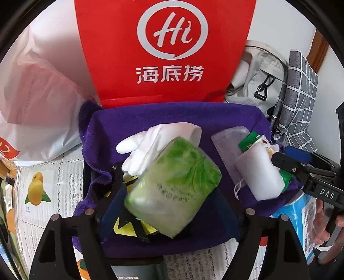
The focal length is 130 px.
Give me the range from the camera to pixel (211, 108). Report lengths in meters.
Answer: Depth: 0.221m.
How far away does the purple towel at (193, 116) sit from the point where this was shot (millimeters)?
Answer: That's 223mm.
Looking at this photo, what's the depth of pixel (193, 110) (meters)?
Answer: Roughly 0.218m from the viewpoint.
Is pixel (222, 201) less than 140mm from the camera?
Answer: Yep
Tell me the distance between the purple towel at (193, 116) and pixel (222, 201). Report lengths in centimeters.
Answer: About 16.7cm apart.
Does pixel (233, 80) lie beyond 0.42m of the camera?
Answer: Nope
